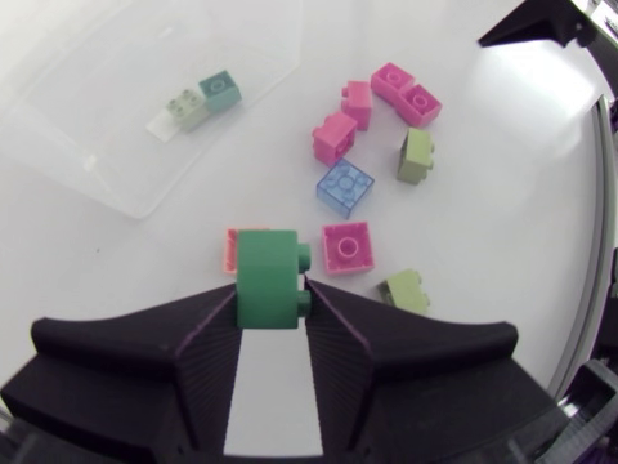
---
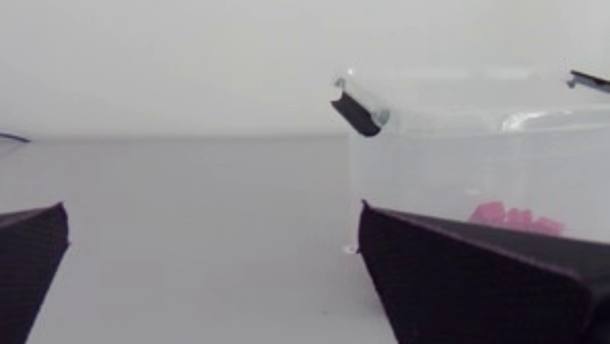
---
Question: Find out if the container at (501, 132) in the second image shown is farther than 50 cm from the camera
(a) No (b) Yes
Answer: a

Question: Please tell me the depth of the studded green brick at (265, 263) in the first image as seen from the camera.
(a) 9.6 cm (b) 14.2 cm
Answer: a

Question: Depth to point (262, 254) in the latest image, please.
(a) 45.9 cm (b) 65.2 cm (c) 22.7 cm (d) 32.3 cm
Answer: a

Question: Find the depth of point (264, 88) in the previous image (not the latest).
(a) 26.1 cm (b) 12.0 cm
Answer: a

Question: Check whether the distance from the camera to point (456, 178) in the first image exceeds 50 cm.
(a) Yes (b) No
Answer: b

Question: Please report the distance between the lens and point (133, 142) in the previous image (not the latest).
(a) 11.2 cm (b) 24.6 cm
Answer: b

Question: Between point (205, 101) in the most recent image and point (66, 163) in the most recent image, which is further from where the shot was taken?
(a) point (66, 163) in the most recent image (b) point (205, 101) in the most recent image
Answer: b

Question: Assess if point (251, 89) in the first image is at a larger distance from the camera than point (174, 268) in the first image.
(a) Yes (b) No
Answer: a

